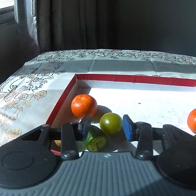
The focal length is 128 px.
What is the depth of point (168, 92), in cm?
26.8
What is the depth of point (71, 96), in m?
0.252
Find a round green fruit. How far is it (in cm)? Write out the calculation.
Position in the image: (111, 122)
Edges: (110, 112), (111, 135)
Apparent size = √((111 − 110)² + (135 − 112)²) = 23 px
Actual size ≈ 3.3 cm
Depth = focal length × actual size / apparent size = 128 × 3.3 / 23 = 18.4 cm
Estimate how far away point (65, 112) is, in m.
0.218
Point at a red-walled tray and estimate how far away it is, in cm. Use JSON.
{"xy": [128, 78], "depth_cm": 27.6}
